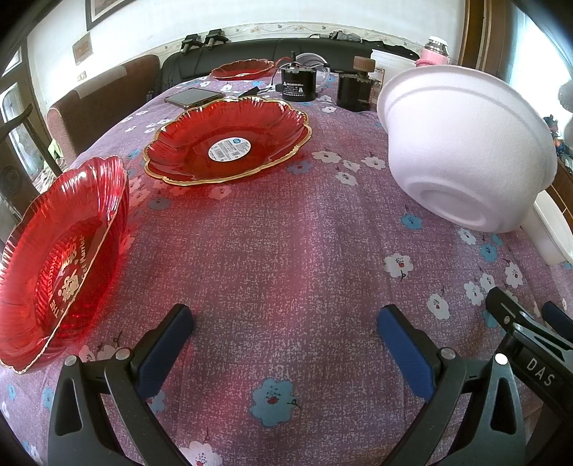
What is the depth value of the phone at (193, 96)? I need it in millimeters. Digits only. 338
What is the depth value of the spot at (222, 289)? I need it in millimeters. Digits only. 119
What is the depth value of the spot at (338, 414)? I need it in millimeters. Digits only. 79
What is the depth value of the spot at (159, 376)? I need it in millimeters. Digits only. 65
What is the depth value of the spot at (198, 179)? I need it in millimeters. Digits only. 172
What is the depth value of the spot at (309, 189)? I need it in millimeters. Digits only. 167
